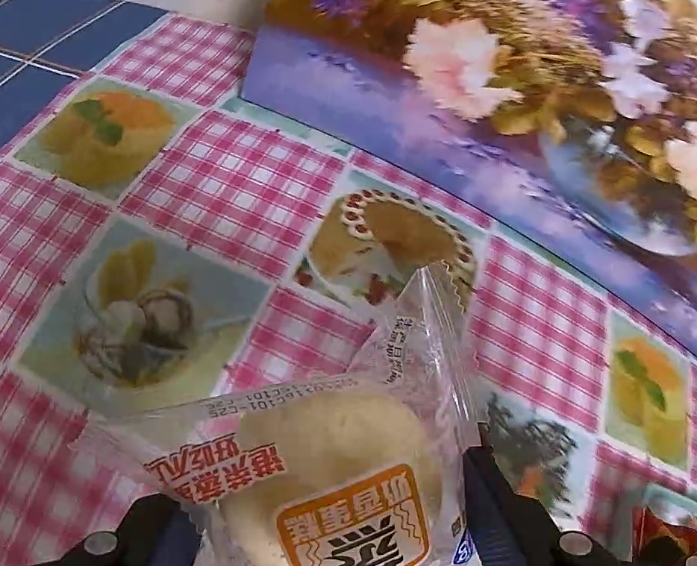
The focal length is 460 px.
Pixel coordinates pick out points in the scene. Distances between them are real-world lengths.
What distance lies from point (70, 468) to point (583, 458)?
1.057ft

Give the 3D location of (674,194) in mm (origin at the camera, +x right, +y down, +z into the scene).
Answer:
(256, -78, 290)

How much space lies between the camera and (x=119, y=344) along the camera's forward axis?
235 mm

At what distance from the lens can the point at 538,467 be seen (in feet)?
0.85

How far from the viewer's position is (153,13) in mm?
415

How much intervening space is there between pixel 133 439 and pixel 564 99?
328 millimetres

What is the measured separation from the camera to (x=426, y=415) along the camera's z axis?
10.4 centimetres

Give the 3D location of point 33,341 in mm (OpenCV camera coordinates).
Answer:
(-184, 29, 220)

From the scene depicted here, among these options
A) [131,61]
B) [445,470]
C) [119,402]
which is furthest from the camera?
[131,61]

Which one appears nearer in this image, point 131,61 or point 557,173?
point 557,173

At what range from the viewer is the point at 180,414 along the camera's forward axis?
9.3 centimetres

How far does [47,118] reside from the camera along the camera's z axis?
12.08 inches

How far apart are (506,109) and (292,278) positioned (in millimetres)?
196

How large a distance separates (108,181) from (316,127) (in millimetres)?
167

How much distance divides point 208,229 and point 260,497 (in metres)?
0.23

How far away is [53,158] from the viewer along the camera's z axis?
0.29 metres

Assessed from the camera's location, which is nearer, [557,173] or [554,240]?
[557,173]

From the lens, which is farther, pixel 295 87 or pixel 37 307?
pixel 295 87

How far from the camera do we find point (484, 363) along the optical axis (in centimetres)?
28.9

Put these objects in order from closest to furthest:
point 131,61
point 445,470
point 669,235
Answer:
point 445,470, point 669,235, point 131,61

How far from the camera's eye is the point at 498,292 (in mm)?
323

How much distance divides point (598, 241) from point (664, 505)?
215 millimetres

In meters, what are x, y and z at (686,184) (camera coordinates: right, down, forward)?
(0.263, -0.085, 0.281)
